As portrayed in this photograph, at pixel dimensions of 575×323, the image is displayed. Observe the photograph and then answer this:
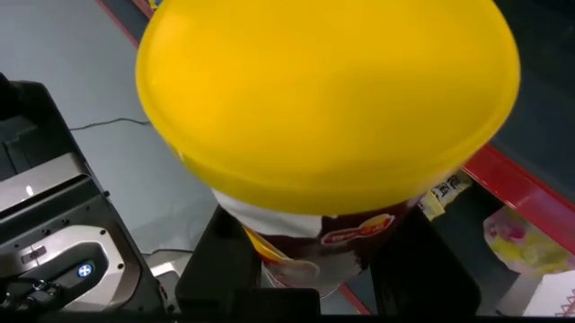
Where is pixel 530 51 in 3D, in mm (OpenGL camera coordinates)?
(326, 148, -394)

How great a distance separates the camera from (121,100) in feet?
5.231

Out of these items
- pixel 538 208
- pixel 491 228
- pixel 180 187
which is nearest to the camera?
pixel 538 208

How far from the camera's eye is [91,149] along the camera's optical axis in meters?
1.469

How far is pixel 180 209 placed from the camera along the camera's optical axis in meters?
1.301

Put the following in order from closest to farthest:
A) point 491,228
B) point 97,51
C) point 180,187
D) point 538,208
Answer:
point 538,208 → point 491,228 → point 180,187 → point 97,51

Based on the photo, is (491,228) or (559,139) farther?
(491,228)

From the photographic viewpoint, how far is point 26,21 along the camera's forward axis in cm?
192.0

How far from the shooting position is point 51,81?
5.454 feet

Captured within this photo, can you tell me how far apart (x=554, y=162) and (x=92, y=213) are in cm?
56.9

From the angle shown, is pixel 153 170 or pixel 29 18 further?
pixel 29 18

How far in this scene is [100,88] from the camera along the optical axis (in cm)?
163.7

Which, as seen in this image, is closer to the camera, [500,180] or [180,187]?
[500,180]

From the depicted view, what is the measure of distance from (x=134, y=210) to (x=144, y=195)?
0.254 feet

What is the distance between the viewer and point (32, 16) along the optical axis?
194.0 cm

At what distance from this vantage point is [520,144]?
308 mm

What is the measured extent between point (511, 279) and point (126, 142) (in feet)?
5.185

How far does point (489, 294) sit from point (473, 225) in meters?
0.149

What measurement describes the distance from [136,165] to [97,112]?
0.410 metres

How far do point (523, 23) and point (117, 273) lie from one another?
0.661 metres

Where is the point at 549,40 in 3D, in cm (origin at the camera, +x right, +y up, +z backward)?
(36.2, 16.8, -40.8)

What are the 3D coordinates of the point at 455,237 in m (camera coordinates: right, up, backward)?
(0.394, -0.174, -0.687)

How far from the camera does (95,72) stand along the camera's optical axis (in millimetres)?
1693
